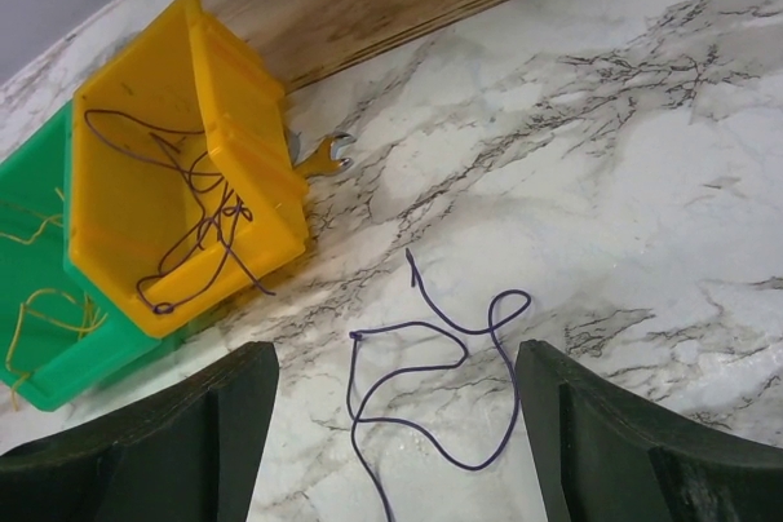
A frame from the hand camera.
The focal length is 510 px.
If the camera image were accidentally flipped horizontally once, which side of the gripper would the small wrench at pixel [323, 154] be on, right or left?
right

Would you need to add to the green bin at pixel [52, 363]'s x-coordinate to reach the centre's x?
yes

